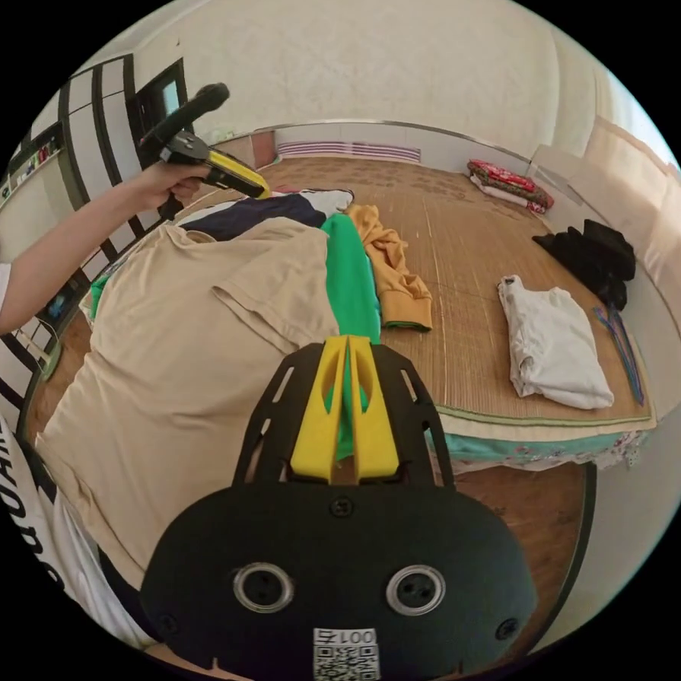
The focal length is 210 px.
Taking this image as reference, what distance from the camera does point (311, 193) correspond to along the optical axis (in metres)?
0.53

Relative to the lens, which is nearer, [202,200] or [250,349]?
[250,349]

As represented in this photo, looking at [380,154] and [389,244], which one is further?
[380,154]

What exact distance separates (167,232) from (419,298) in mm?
548

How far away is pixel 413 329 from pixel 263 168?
1.82 meters

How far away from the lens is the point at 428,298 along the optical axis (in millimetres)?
342

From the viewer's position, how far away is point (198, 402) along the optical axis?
19.7cm

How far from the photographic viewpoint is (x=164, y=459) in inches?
6.28

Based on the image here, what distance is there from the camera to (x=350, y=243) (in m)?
0.36

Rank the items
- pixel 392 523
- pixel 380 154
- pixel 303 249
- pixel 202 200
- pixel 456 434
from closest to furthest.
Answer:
1. pixel 392 523
2. pixel 456 434
3. pixel 303 249
4. pixel 202 200
5. pixel 380 154

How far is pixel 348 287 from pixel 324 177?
1036 millimetres

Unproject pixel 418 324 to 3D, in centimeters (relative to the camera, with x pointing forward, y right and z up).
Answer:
(31.9, 12.1, 2.5)

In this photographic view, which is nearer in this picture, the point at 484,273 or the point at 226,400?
the point at 226,400

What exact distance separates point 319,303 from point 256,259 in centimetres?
12.2

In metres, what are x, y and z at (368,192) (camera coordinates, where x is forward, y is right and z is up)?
(0.779, 0.121, 0.631)

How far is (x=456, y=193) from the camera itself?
88.1cm

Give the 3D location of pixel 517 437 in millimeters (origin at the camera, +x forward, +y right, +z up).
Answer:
(235, 268, -146)

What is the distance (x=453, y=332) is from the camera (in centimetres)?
33.7

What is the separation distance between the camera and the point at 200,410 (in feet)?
0.63

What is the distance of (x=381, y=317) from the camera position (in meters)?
0.32

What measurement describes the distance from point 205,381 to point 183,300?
0.532 ft

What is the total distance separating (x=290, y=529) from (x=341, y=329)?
24.6 centimetres

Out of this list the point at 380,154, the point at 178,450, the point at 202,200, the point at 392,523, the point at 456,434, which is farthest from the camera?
the point at 380,154
